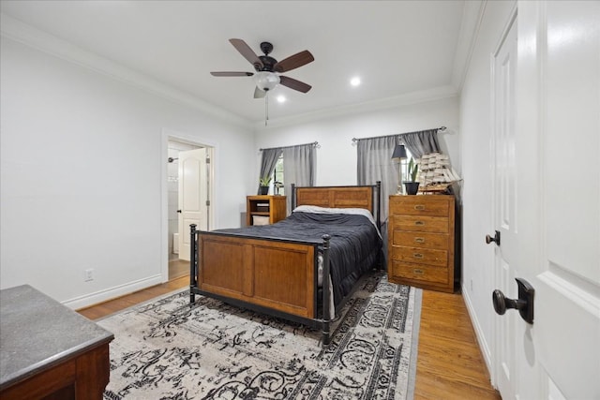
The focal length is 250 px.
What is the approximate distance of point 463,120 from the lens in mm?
3020

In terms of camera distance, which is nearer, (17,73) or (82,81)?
(17,73)

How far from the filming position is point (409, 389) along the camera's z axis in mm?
1503

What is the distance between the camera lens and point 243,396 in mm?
1441

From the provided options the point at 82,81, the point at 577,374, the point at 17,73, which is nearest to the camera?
the point at 577,374

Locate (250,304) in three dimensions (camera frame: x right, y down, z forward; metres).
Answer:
(-0.45, 0.96, 2.30)

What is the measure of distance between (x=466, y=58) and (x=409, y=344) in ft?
9.21

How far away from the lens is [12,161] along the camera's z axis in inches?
89.0

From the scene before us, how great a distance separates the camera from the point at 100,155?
286 centimetres

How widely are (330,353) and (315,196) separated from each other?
2936 millimetres

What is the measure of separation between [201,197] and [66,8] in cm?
285

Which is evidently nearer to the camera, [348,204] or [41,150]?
[41,150]

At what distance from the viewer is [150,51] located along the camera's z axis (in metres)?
2.71

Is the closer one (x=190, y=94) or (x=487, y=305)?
(x=487, y=305)

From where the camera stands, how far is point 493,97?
153cm

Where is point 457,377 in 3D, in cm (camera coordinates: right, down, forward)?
(101, 114, 160)

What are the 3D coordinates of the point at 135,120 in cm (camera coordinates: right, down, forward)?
(-210, -102, 319)

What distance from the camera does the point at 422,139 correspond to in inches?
145

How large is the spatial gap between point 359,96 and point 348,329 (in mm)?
3239

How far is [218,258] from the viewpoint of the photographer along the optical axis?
8.34 ft

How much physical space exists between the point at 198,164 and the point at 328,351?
376cm

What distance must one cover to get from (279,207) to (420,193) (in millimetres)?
2396

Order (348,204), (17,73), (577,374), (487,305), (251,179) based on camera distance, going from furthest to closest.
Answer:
(251,179) > (348,204) > (17,73) > (487,305) > (577,374)
